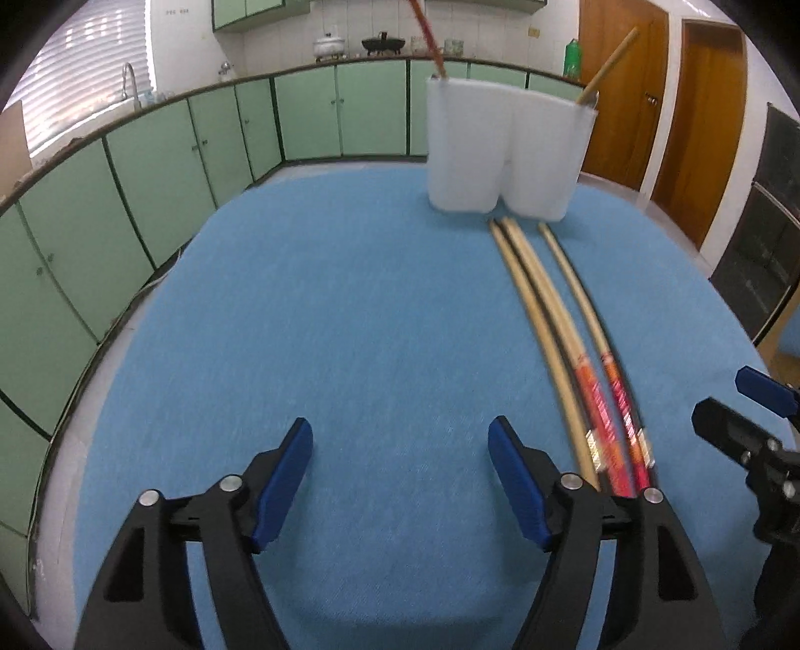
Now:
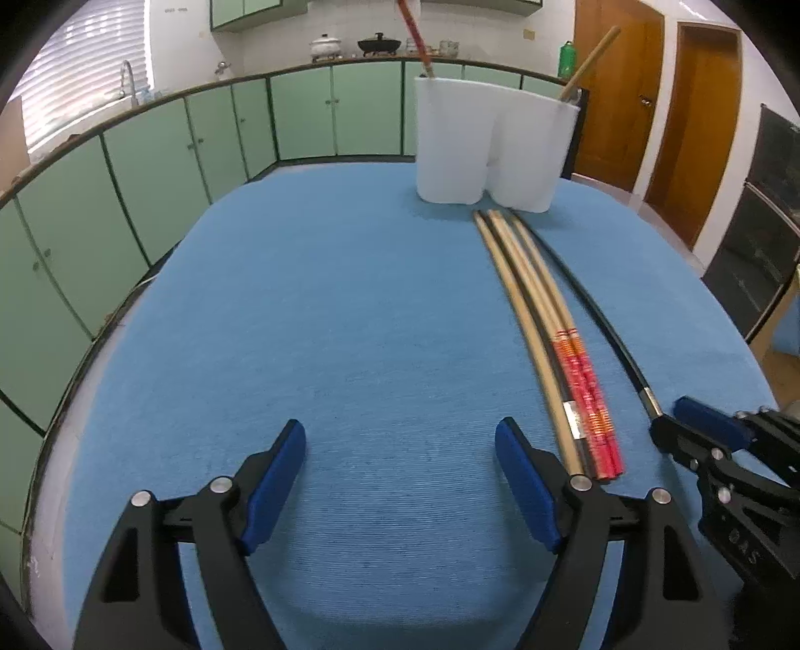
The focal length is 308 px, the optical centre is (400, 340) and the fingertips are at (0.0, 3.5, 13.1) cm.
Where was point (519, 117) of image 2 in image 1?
[534, 121]
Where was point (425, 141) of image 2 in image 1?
[438, 145]
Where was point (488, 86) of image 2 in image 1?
[502, 88]
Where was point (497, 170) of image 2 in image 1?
[511, 176]
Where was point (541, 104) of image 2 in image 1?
[557, 108]
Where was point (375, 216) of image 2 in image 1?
[386, 223]
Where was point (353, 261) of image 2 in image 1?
[363, 274]
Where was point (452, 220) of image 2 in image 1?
[467, 229]
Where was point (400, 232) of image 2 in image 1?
[412, 242]
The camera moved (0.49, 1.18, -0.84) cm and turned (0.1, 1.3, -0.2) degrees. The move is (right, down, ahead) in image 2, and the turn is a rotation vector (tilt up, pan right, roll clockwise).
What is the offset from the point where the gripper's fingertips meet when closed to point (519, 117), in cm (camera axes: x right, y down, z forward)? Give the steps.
Same point in image 1: (534, 121)
Lens distortion: too large to triangulate
Depth by eye: about 19.7 cm
Right of the camera: about 10.2 cm
Down from the camera: about -19.0 cm
From the fingertips = (right, down, depth) - fingertips = (10.2, -19.0, 19.7) - (0.0, 3.5, 13.1) = (10.2, -22.5, 6.6) cm
Would the fingertips close on that exact spot? no
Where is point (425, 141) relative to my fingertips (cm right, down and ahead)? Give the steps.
Same point in image 1: (438, 145)
Lens distortion: too large to triangulate
Depth by eye: about 22.5 cm
Right of the camera: about 2.2 cm
Down from the camera: about -17.1 cm
From the fingertips = (right, down, depth) - fingertips = (2.2, -17.1, 22.5) - (0.0, 3.5, 13.1) = (2.2, -20.6, 9.4) cm
Would the fingertips close on that exact spot? no
